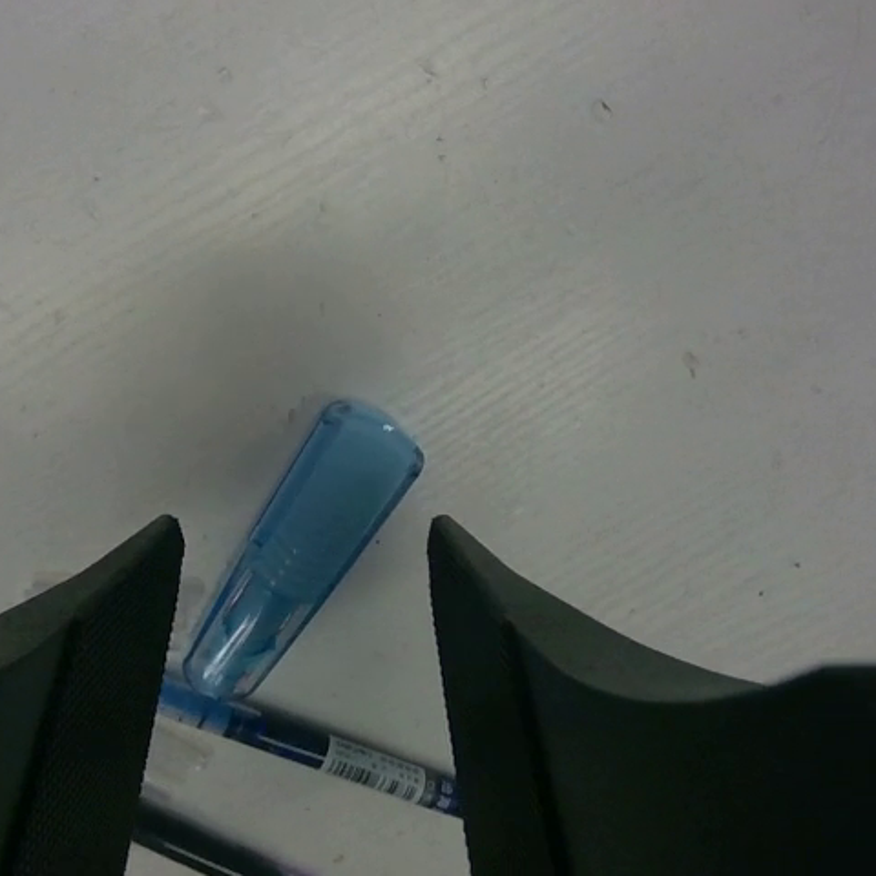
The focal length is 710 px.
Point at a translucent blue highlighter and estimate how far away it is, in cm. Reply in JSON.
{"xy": [354, 466], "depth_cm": 16.3}
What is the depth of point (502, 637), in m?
0.086
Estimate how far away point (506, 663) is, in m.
0.084
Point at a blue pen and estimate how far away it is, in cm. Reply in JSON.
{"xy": [327, 752], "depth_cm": 19.0}
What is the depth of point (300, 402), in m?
0.173
